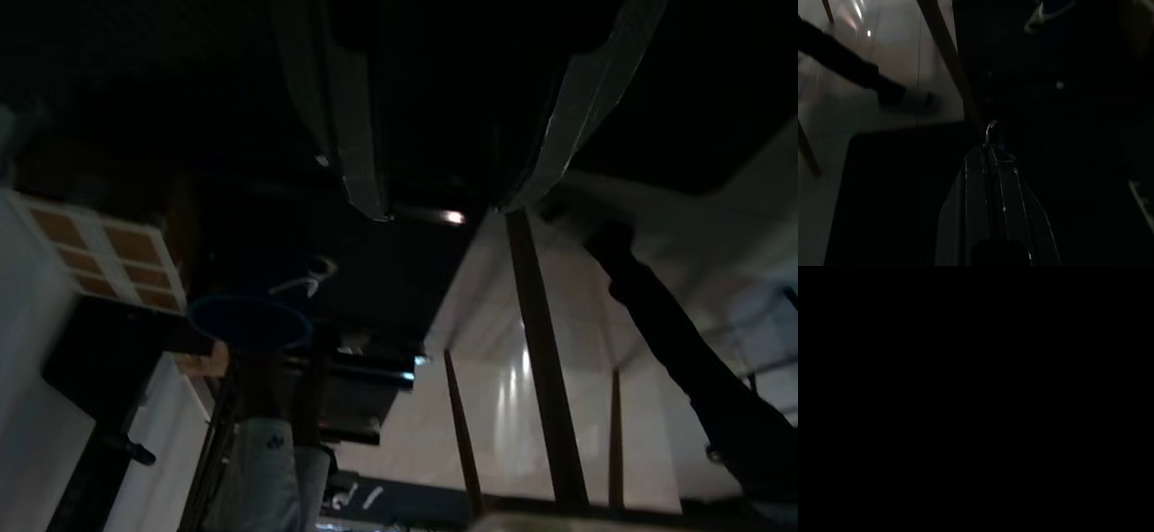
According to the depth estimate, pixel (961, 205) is 3 inches from the camera.
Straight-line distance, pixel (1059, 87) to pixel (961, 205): 42 inches.
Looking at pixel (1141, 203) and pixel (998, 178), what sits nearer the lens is pixel (998, 178).
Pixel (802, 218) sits 35 inches from the camera.
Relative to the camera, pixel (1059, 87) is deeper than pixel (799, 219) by 7 inches.
